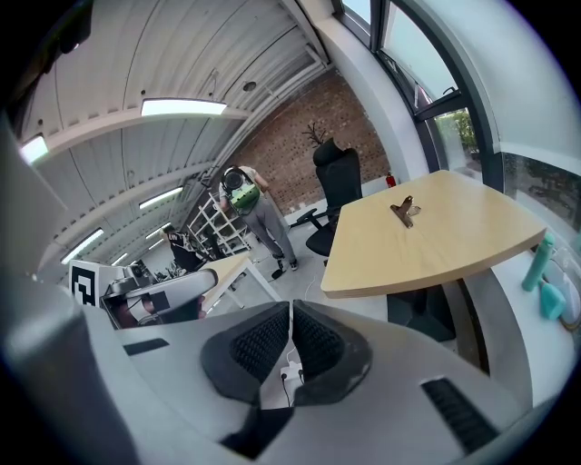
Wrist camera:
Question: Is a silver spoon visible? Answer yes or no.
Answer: No.

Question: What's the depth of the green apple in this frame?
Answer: Not in frame.

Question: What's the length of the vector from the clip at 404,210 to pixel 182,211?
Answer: 665.4 centimetres.

